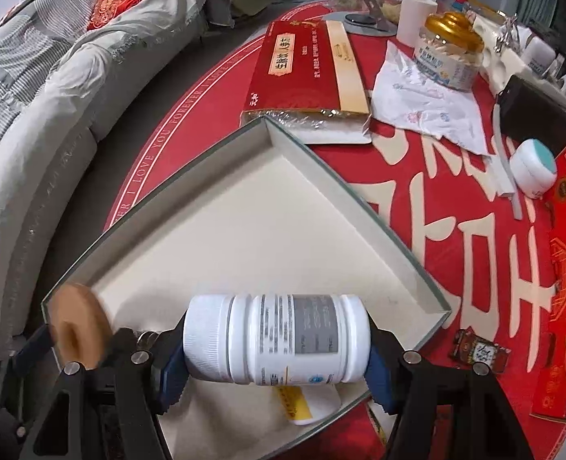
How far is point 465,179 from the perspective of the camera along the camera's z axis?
20.2 cm

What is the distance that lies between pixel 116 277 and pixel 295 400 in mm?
185

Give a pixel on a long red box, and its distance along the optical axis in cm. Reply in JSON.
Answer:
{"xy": [303, 68], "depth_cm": 25.0}

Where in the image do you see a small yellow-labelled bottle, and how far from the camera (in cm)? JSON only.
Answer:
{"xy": [298, 405], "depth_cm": 11.5}

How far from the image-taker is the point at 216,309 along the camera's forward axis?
0.090m

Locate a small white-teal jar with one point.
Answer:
(532,169)

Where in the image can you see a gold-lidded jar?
(452, 54)

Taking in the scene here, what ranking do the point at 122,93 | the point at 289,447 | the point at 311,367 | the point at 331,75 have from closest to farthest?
the point at 311,367, the point at 289,447, the point at 331,75, the point at 122,93

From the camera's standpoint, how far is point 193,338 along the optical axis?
83mm

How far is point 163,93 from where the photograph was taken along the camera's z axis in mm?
977

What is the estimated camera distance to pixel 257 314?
3.46 inches

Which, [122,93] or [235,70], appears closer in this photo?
[235,70]

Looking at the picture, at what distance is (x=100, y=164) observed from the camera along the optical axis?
838 millimetres

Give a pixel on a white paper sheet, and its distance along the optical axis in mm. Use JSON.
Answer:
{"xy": [429, 113], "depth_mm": 232}

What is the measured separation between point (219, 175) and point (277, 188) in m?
0.054

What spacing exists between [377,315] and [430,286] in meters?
0.045

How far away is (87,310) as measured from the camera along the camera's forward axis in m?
0.107

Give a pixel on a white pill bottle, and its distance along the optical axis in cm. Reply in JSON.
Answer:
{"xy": [276, 338], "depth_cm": 8.2}

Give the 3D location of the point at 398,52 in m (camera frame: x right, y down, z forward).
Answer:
(0.170, -0.261, 0.272)

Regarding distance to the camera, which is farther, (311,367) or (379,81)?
(379,81)

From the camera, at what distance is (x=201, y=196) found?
0.214 meters

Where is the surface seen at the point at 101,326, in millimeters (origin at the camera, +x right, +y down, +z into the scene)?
(-105, 55, 109)

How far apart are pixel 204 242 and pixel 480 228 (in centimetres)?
24.8
